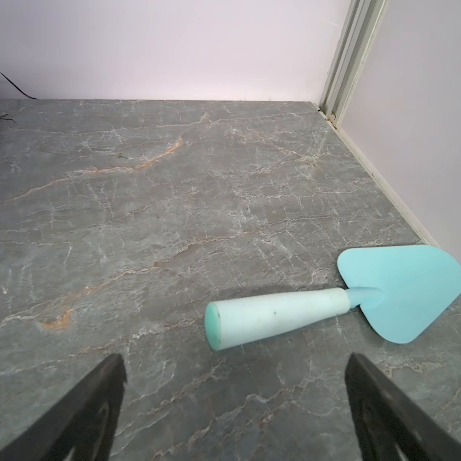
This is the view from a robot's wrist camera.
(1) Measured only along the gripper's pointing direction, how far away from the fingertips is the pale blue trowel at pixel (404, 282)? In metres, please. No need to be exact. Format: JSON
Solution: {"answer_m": 0.10}
